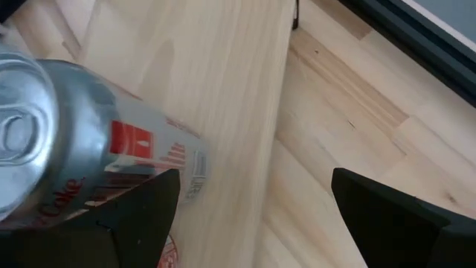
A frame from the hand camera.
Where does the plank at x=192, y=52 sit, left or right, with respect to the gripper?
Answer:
Left.
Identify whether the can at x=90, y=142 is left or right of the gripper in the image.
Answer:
Left.
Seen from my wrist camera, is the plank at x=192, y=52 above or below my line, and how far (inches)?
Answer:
2.0 inches up.
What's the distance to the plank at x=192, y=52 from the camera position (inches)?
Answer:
8.0 inches.
